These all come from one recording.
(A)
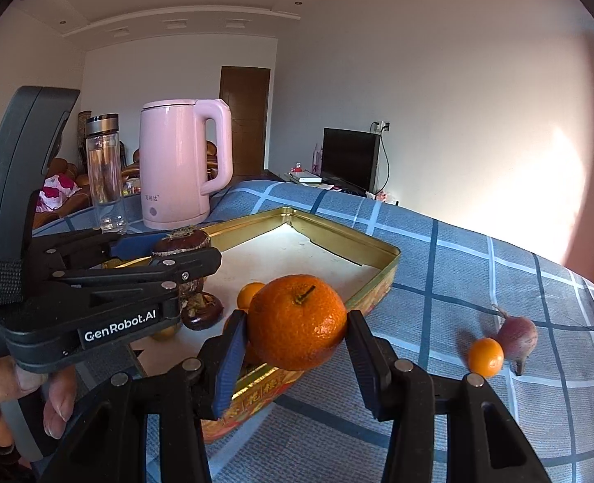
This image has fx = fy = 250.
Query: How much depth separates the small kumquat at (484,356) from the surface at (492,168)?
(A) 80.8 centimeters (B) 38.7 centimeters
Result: A
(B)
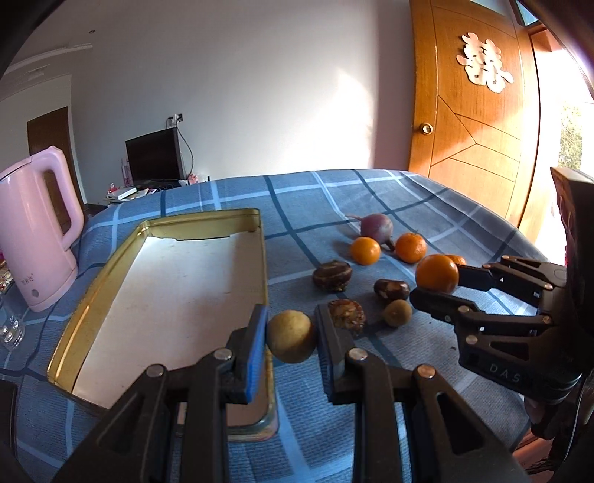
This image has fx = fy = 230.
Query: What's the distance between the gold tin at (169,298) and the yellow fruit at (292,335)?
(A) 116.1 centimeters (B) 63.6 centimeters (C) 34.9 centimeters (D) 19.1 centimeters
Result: D
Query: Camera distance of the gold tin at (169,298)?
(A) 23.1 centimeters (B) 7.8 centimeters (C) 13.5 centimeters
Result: A
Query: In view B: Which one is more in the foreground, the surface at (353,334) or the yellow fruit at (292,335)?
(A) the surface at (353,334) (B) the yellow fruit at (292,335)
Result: B
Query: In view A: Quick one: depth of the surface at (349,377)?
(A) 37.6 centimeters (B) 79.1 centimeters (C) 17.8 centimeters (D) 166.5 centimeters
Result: C
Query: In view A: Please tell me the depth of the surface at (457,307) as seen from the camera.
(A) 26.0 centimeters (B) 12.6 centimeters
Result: A
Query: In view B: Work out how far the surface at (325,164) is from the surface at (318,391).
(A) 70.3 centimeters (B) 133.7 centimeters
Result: B
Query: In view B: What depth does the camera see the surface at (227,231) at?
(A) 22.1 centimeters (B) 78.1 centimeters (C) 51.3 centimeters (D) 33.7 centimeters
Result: D
